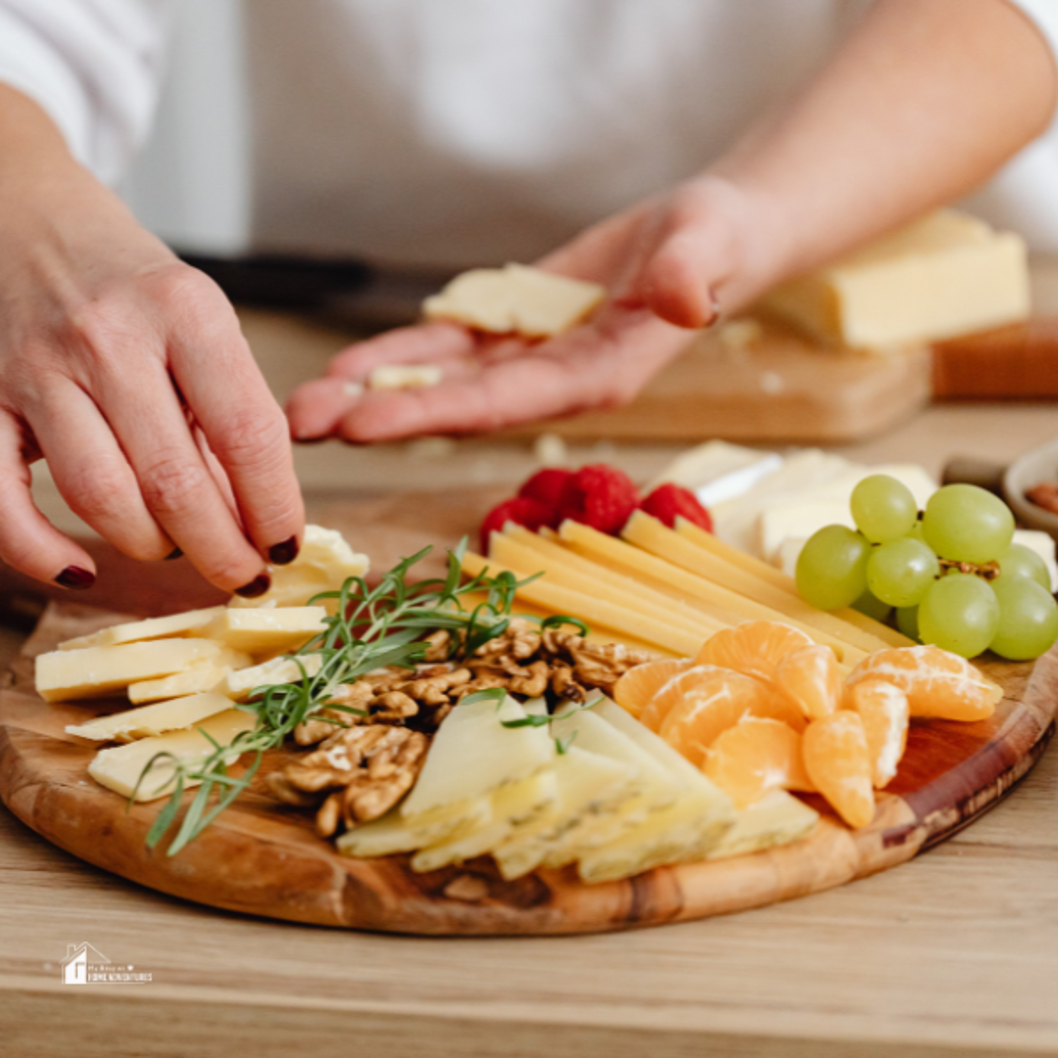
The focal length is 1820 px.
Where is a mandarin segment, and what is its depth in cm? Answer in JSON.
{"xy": [931, 683], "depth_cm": 53.0}
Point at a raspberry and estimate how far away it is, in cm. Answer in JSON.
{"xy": [598, 498], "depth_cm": 66.5}
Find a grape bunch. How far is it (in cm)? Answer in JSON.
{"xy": [935, 570], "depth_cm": 57.9}
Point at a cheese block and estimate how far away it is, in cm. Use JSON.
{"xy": [914, 288], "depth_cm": 90.0}
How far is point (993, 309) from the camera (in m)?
0.921
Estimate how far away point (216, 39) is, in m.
1.250
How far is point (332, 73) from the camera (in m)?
1.000
